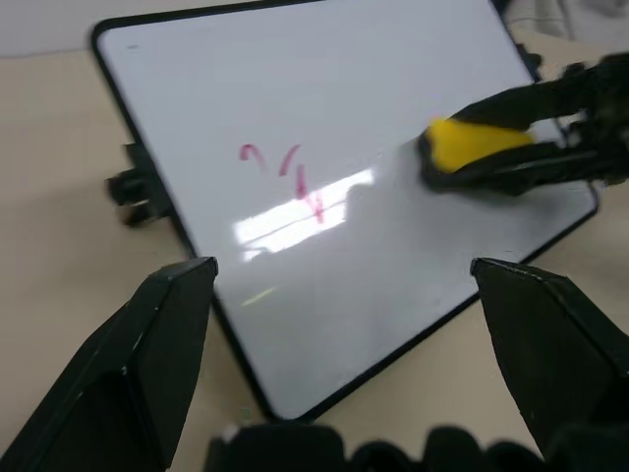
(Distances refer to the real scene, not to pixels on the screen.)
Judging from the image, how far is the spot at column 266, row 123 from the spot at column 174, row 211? 6.4 cm
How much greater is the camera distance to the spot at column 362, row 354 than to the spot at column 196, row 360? 9.5 cm
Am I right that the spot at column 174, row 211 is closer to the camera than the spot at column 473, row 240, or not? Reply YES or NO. YES
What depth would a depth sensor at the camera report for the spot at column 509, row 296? 8.8 cm
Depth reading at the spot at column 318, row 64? 21.3 cm
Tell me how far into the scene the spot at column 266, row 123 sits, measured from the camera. 19.1 cm
